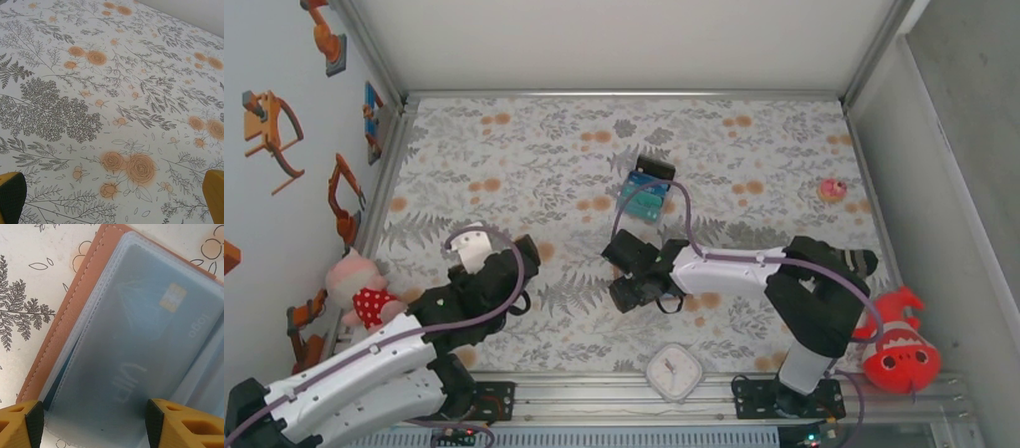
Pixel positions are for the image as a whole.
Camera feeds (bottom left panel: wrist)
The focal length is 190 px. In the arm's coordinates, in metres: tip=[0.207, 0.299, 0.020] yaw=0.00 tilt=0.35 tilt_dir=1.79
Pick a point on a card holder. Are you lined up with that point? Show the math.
Card holder: pixel (65, 316)
Going straight down, the gripper lands at: (95, 403)
Error right in the picture ≈ -0.015 m
Error up in the picture ≈ 0.045 m
Picture right, in the arm's axes = (cos(yaw), sin(yaw)) = (cos(0.00), sin(0.00)) = (1.000, 0.000)
Picture up, in the arm's axes = (-sin(yaw), cos(yaw)) = (0.000, 1.000)
Move = error right * picture right + error up * picture up = -0.015 * (1.000, 0.000) + 0.045 * (0.000, 1.000) = (-0.015, 0.045) m
Goal = tip + move = (0.207, 0.299) + (-0.015, 0.045) = (0.192, 0.344) m
Length of the move = sqrt((-0.015)^2 + 0.045^2) = 0.047 m
Lined up (within 0.02 m)? 0.047 >= 0.02, so no
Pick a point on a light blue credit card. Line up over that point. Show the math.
Light blue credit card: pixel (146, 340)
Going straight down, the gripper lands at: (95, 403)
Error right in the picture ≈ 0.025 m
Error up in the picture ≈ 0.033 m
Picture right, in the arm's axes = (cos(yaw), sin(yaw)) = (cos(0.00), sin(0.00)) = (1.000, 0.000)
Picture up, in the arm's axes = (-sin(yaw), cos(yaw)) = (0.000, 1.000)
Move = error right * picture right + error up * picture up = 0.025 * (1.000, 0.000) + 0.033 * (0.000, 1.000) = (0.025, 0.033) m
Goal = tip + move = (0.207, 0.299) + (0.025, 0.033) = (0.232, 0.332) m
Length of the move = sqrt(0.025^2 + 0.033^2) = 0.041 m
Lined up before the move (within 0.02 m)? 0.041 >= 0.02, so no
